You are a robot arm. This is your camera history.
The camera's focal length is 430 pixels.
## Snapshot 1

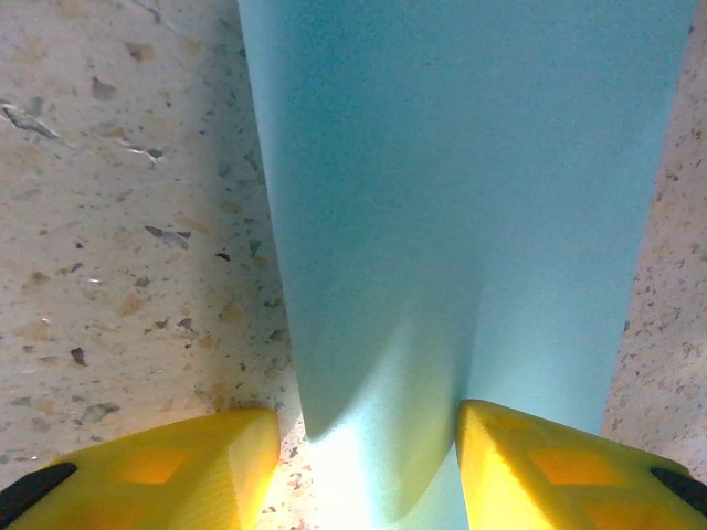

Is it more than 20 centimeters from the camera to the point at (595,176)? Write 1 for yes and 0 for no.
0
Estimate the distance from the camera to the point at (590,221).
9.6 centimeters
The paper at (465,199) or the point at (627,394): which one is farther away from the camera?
The point at (627,394)
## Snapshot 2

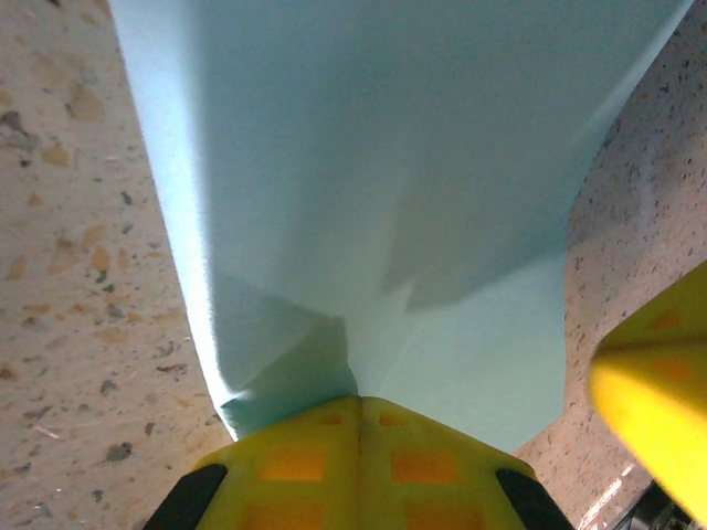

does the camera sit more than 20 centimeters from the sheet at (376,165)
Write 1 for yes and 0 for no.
0
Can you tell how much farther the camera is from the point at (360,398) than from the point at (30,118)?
4.1 centimeters
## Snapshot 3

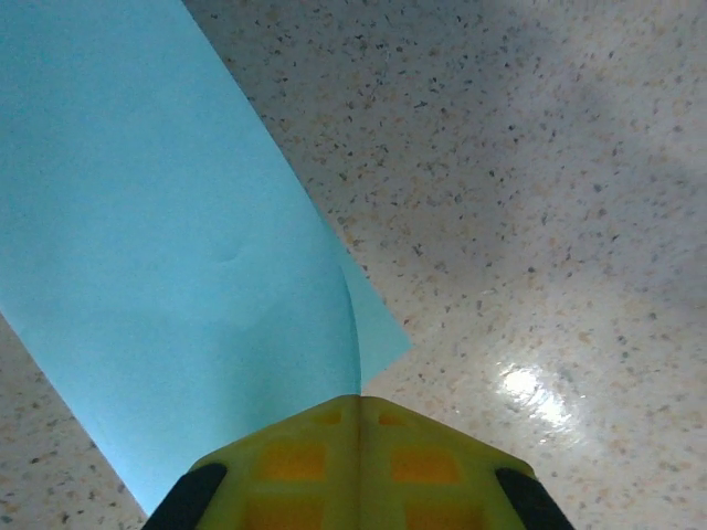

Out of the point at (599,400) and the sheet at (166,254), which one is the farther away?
The point at (599,400)
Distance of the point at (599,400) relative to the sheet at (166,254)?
17.0 centimeters
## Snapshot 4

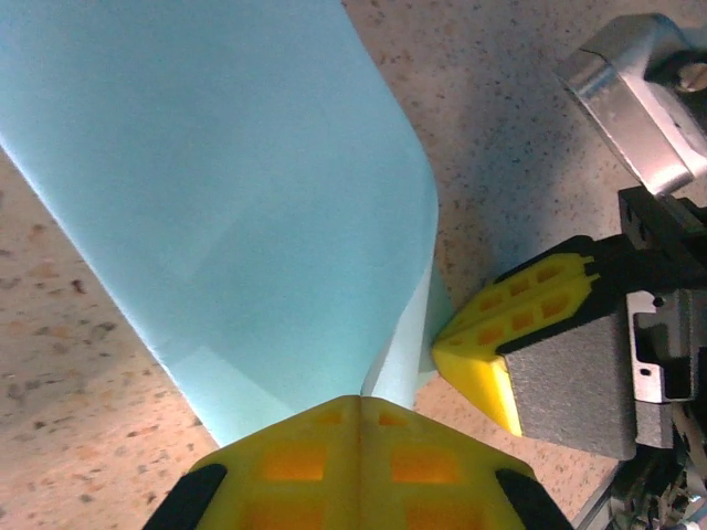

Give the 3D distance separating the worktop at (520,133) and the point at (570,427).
12.0 centimeters
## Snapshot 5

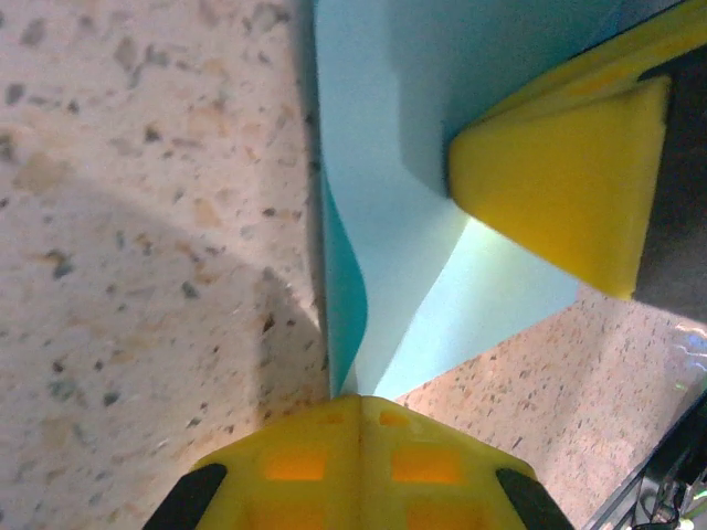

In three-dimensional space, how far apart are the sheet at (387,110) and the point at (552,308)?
9.3 centimeters
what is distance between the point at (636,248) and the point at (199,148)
6.8 centimeters
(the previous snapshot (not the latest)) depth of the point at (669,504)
31.1 centimeters
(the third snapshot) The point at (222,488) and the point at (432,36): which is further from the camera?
The point at (432,36)
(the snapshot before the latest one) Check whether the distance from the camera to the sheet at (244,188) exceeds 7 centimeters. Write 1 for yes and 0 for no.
1
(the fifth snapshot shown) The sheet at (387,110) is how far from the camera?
7.8 centimeters
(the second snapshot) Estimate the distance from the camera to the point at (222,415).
7.5 centimeters
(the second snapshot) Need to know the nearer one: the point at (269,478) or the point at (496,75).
The point at (269,478)
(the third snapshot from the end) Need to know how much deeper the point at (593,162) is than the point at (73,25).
4.0 centimeters
